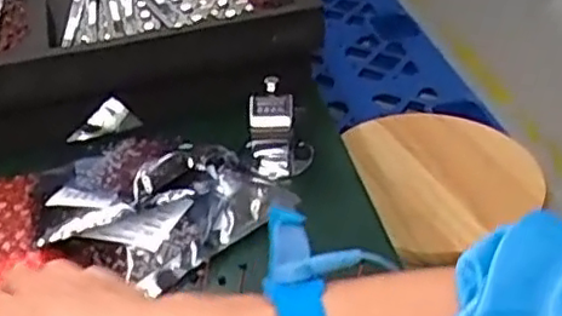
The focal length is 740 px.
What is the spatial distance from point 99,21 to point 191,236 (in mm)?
234

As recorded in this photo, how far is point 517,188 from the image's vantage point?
971mm

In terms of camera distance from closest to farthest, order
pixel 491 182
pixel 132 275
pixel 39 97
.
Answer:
pixel 132 275, pixel 39 97, pixel 491 182

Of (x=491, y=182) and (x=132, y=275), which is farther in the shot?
(x=491, y=182)

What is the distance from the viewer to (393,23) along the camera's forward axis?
6.684ft

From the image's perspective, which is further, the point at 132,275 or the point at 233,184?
the point at 233,184

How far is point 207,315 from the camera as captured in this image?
0.302m

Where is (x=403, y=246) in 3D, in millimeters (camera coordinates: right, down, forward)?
(149, 107, 905)

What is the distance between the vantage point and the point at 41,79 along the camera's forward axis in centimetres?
52.7

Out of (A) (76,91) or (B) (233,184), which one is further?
(A) (76,91)

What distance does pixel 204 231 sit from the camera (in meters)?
0.459

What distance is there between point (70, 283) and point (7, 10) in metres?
0.374

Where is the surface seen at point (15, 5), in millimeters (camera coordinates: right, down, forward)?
(-226, -130, 627)

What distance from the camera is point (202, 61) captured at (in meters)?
0.552

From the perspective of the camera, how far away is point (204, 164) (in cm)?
49.6

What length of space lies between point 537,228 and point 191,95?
1.055 feet

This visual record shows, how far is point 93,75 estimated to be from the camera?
0.539 metres

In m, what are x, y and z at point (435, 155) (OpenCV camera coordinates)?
(0.209, -0.003, 1.011)

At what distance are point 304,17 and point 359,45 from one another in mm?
1456

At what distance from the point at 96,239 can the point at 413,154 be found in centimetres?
62.9

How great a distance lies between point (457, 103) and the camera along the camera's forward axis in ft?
5.818

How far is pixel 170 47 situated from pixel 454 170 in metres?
0.553

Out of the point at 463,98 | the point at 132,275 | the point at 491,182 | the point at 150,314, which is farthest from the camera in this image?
the point at 463,98
